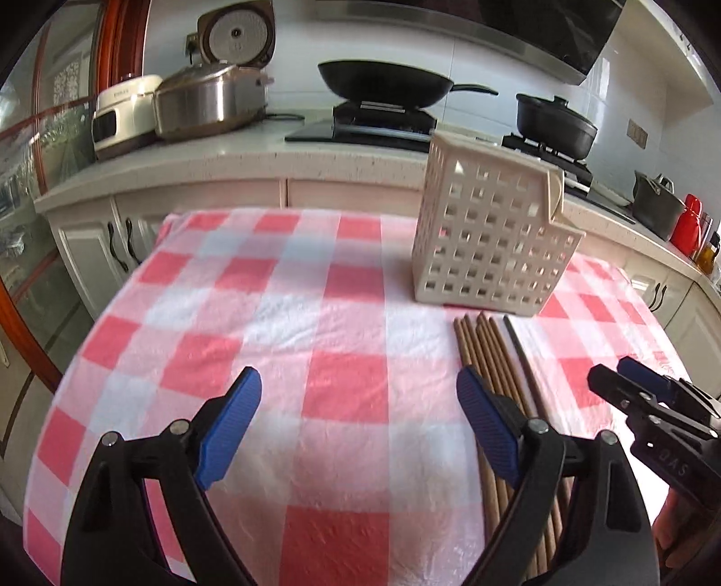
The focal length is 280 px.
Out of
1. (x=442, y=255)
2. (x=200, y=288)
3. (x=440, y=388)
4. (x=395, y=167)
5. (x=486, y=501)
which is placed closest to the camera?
(x=486, y=501)

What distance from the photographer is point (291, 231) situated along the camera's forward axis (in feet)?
1.14

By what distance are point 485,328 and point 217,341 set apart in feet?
0.76

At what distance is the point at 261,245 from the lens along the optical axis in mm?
315

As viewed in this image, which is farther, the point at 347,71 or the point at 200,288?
the point at 347,71

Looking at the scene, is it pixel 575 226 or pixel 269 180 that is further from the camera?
pixel 269 180

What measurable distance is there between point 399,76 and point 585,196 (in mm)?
479

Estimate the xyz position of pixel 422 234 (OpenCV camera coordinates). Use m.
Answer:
(0.058, -0.057, 0.246)

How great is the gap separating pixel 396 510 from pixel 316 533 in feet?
0.15

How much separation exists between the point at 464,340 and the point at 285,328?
0.488ft

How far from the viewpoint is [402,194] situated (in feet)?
1.23

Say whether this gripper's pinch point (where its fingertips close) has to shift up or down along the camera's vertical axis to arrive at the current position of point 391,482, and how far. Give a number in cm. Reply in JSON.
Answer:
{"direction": "down", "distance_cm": 7.3}

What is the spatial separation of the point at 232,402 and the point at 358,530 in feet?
0.34

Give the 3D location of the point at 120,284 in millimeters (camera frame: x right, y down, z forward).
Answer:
(-596, -30, 504)

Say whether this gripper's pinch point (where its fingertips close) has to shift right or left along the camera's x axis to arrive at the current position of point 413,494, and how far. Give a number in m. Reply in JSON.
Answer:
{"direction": "right", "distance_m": 0.032}

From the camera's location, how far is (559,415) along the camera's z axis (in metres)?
0.17

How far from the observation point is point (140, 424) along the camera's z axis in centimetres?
13.4

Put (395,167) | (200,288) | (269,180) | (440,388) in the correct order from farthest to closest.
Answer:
(269,180), (395,167), (200,288), (440,388)

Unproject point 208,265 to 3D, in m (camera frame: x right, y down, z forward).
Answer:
(-0.168, -0.035, 0.278)

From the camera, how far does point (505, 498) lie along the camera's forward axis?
0.393 feet

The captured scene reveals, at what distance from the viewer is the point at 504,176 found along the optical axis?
0.560ft

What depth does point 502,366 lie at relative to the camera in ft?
0.67

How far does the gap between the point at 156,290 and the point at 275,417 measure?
7.79 inches

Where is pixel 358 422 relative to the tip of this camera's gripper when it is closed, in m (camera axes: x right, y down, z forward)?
(0.000, 0.045, 0.035)

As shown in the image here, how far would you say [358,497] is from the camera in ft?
0.42

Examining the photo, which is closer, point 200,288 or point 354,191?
point 200,288

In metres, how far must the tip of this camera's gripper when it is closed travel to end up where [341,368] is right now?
0.07
